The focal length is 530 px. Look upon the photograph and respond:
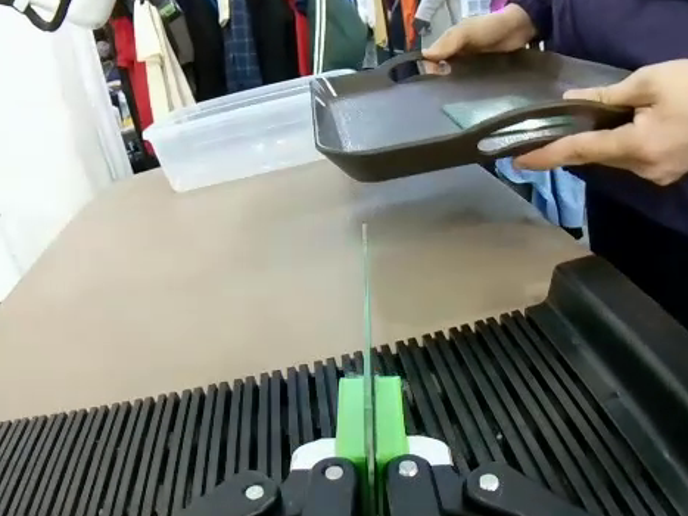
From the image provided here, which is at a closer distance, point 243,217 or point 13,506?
point 13,506

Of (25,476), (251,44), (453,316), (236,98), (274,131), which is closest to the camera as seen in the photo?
(25,476)

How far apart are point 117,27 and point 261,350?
1957 millimetres

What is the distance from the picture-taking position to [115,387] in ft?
1.137

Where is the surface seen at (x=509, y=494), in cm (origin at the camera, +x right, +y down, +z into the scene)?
(3.2, 4.7, 9.5)

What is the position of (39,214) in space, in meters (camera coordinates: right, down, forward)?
(-1.185, -0.169, 1.827)

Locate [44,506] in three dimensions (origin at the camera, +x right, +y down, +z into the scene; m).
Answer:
(-0.155, 0.126, 0.221)

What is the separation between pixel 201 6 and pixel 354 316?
1.775 metres

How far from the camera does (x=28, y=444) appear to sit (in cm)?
26.8

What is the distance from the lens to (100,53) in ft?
6.956

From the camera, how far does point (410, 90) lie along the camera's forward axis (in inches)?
23.39

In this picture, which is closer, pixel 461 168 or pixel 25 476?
pixel 25 476

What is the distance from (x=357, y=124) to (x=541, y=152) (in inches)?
8.97

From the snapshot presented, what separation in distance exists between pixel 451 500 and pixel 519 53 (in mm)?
596

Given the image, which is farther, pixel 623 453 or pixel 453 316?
pixel 453 316

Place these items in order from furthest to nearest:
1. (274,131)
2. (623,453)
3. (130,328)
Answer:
(274,131) > (130,328) > (623,453)

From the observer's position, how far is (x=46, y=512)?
21.8cm

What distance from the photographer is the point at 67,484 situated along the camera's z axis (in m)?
0.236

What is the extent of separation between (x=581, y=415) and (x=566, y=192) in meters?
1.792

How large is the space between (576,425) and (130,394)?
0.277m

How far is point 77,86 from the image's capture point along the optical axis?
183.9 centimetres

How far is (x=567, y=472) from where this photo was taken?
193 millimetres

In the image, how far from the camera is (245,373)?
333 millimetres
